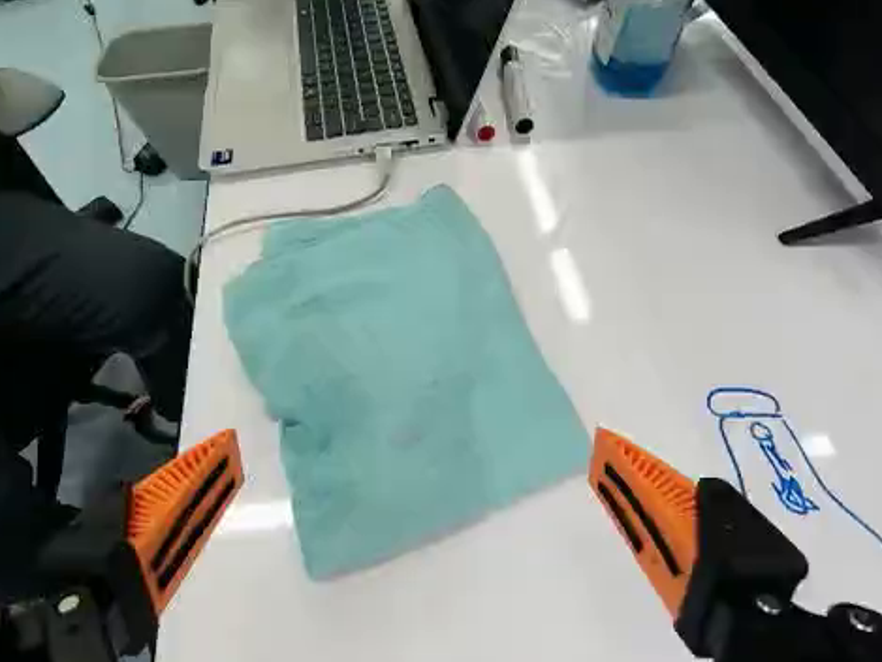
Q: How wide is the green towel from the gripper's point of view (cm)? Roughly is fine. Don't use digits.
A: seventeen centimetres
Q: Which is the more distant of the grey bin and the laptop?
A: the grey bin
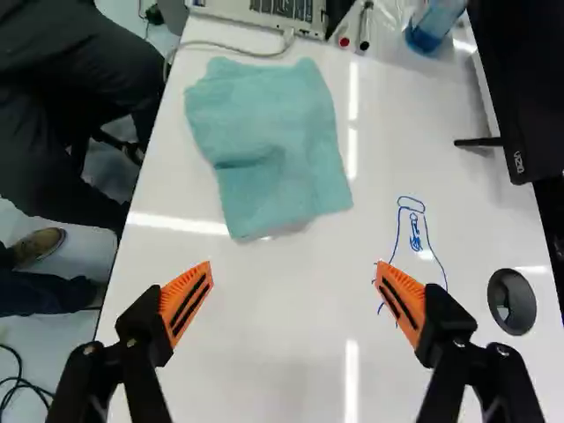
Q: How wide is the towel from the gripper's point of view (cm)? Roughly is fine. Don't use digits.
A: eighteen centimetres
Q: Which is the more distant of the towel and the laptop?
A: the laptop
